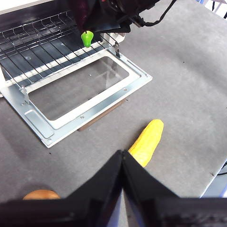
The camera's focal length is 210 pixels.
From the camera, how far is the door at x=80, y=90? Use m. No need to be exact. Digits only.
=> 0.53
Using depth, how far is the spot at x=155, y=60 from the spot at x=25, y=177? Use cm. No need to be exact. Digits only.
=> 46
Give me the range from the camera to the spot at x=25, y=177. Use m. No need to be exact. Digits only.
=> 0.39
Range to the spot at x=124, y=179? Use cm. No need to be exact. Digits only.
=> 11
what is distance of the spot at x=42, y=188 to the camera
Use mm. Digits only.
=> 382
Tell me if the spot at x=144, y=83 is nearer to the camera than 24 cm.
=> nope
